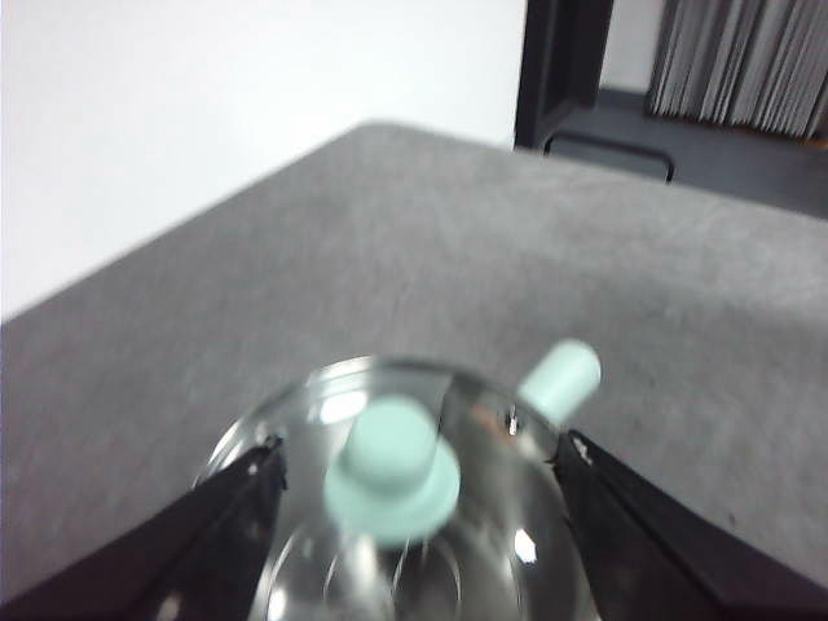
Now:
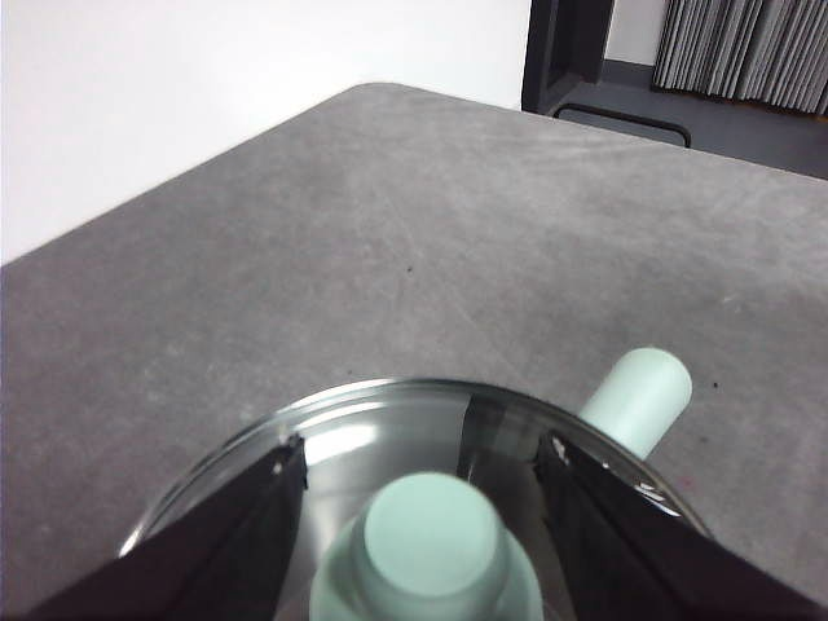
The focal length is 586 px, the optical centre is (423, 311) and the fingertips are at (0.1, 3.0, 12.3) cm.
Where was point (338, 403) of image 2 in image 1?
[330, 384]
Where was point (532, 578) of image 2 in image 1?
[453, 469]
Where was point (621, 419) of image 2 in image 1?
[545, 391]
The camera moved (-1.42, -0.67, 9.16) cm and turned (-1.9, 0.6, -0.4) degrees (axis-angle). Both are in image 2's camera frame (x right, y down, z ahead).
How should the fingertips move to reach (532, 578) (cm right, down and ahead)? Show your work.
Same point in image 1: (453, 469)
Lens distortion: small
With the camera's turn undone = (453, 469) rotated by (1.9, -0.6, 0.4) degrees = (446, 448)
Parallax in y = 448 − 578 = -130 px
Pixels from centre = 448 − 311 = 137 px
Depth = (focal length × move down − pixels from centre × move ahead) / parallax = (586 × (-0.67) − 137 × 9.16) / (-130) = (-392.62 − 1254.92) / (-130) = -1647.54 / (-130) = 12.7 cm
Right of the camera = (x − centre x) × depth / focal length = (532 − 423) × 12.7 / 586 = 2.4 cm
Down from the camera = (y − centre y) × depth / focal length = (578 − 311) × 12.7 / 586 = 5.8 cm
Offset = (right, down, depth) − fingertips = (2.4, 5.8, 12.7) − (0.1, 3.0, 12.3) = (2.3, 2.8, 0.4) cm
Would closing now pinch that exact spot? no
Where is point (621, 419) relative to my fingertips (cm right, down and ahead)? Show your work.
Same point in image 1: (545, 391)
Lens distortion: small
With the camera's turn undone = (545, 391) rotated by (1.9, -0.6, 0.4) degrees = (538, 372)
Parallax in x = 538 − 621 = -83 px
Pixels from centre = 538 − 423 = 115 px
Depth = (focal length × move right − pixels from centre × move ahead) / parallax = (586 × (-1.42) − 115 × 9.16) / (-83) = (-832.12 − 1053.4) / (-83) = -1885.52 / (-83) = 22.7 cm
Right of the camera = (x − centre x) × depth / focal length = (621 − 423) × 22.7 / 586 = 7.7 cm
Down from the camera = (y − centre y) × depth / focal length = (419 − 311) × 22.7 / 586 = 4.2 cm
Offset = (right, down, depth) − fingertips = (7.7, 4.2, 22.7) − (0.1, 3.0, 12.3) = (7.6, 1.2, 10.4) cm
Would closing now pinch that exact spot? no
